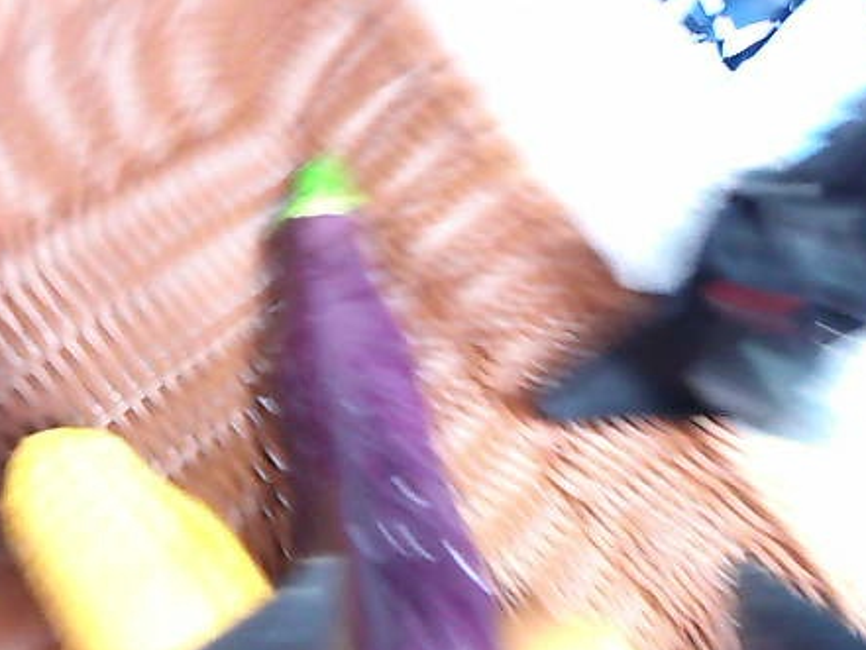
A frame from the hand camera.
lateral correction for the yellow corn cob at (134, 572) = left
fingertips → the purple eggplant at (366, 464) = 0.103 m
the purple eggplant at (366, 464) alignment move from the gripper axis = 0.042 m to the left and 0.021 m down
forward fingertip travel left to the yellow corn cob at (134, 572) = 0.079 m
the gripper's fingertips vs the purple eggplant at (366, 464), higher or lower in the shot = lower
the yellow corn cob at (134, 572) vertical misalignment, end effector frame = 0.044 m down
